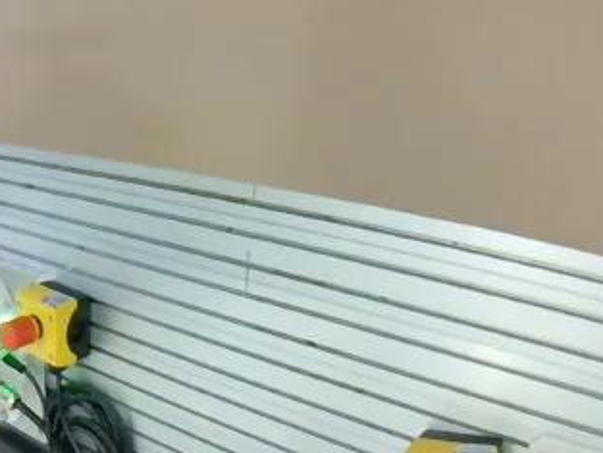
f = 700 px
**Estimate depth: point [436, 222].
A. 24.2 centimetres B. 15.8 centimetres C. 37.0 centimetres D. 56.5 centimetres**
D.

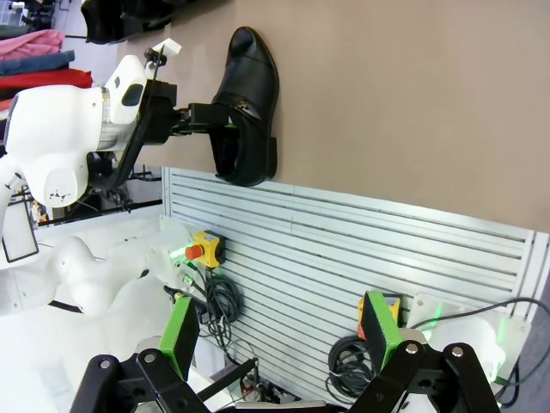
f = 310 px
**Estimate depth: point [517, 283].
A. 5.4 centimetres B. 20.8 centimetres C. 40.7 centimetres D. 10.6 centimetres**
C.

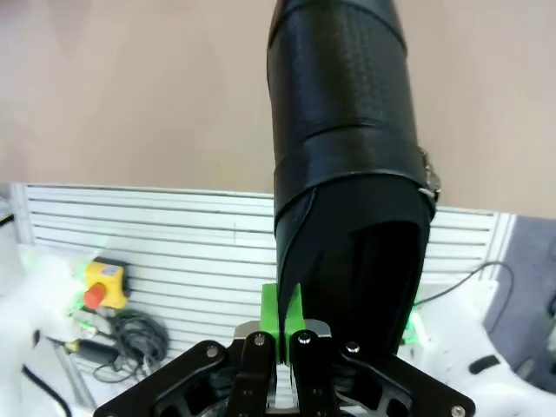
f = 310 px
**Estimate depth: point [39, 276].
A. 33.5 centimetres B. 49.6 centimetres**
B.

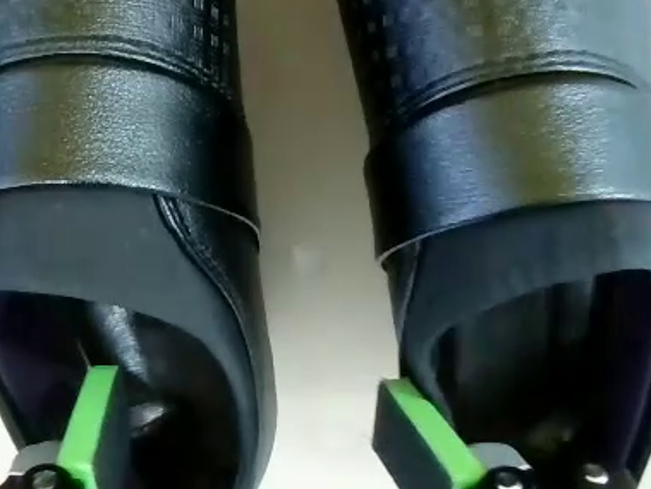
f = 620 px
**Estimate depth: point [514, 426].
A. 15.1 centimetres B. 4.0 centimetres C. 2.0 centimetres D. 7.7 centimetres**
A.

